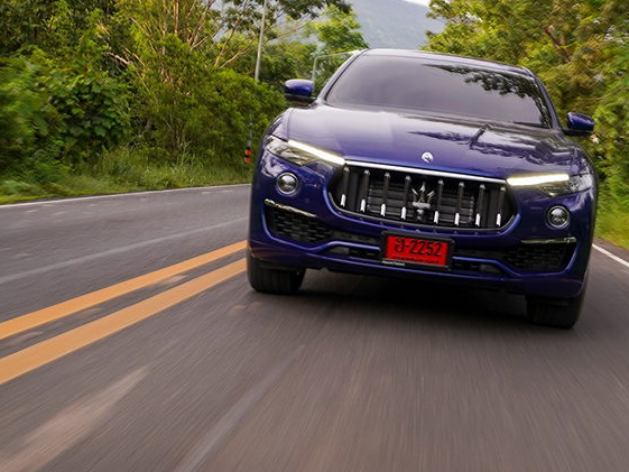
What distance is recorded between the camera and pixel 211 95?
26.8 m

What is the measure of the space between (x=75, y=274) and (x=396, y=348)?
2549 millimetres

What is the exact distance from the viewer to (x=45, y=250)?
708 centimetres

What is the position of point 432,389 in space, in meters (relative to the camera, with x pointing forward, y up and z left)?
(3.82, -0.65, -0.50)

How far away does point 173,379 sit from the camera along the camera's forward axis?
3820mm

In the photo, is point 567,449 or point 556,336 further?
point 556,336

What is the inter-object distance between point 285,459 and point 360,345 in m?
1.51

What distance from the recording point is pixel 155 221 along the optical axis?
33.3 feet

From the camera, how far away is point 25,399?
136 inches

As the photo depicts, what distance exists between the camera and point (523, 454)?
10.3 feet

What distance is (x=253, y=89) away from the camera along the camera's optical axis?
31600 millimetres

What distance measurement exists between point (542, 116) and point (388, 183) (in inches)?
76.3

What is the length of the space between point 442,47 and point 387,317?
50153 mm

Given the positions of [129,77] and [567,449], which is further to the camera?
[129,77]

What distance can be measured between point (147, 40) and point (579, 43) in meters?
12.3

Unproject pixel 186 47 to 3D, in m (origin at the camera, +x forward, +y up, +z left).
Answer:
(25.60, 5.34, 3.58)

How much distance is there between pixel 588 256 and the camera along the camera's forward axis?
5.00 m

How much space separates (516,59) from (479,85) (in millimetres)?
25063

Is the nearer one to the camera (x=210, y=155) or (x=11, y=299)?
(x=11, y=299)

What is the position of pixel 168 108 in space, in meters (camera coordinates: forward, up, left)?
(24.99, 3.52, 3.94)

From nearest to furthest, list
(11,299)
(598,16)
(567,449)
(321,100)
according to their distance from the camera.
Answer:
(567,449) → (11,299) → (321,100) → (598,16)

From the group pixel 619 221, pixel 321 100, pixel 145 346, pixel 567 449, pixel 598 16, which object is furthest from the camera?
pixel 598 16

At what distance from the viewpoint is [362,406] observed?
3.56m
